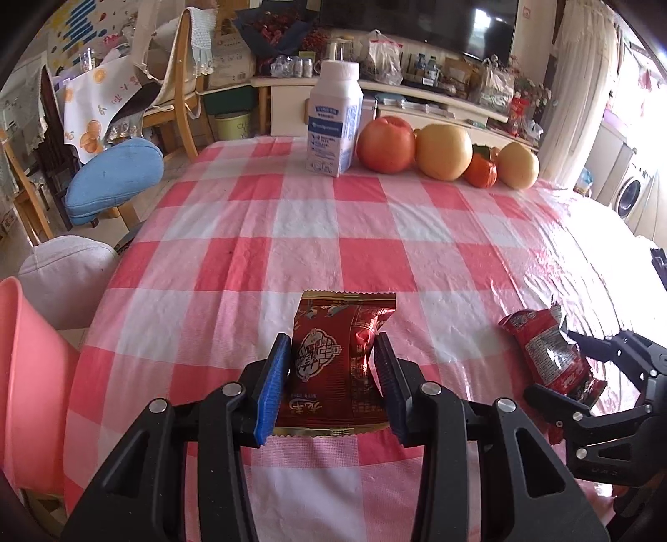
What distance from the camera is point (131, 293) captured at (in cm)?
15.9

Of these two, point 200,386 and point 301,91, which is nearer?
point 200,386

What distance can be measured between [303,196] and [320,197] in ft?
0.057

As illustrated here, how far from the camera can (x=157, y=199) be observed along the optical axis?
0.995 metres

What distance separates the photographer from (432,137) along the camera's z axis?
0.869 ft

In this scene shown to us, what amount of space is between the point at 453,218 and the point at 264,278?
202 mm

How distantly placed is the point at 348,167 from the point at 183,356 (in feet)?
0.869

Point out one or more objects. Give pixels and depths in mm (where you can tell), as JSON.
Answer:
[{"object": "packet", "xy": [546, 355], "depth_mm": 127}, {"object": "checked table", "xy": [334, 234], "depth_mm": 216}, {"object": "pink bin", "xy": [29, 375]}, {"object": "apple", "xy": [386, 144], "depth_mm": 262}, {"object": "small red foil snack wrapper", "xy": [334, 359], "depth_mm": 98}, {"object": "white milk bottle", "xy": [334, 121], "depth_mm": 232}]

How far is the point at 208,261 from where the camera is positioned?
0.612 feet

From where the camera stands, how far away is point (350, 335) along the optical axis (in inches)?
4.12

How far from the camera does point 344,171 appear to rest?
0.287 meters

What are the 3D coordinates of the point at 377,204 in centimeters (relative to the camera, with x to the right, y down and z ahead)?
(4.2, -7.3, 25.2)

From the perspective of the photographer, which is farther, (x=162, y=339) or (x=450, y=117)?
(x=450, y=117)

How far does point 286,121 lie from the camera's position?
1128 millimetres

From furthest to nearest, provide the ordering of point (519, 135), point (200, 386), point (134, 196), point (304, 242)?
point (519, 135) → point (134, 196) → point (304, 242) → point (200, 386)

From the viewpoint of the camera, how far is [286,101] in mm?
1037

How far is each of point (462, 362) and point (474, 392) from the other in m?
0.022

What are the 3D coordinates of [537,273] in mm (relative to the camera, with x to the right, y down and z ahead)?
(212, -2, 209)
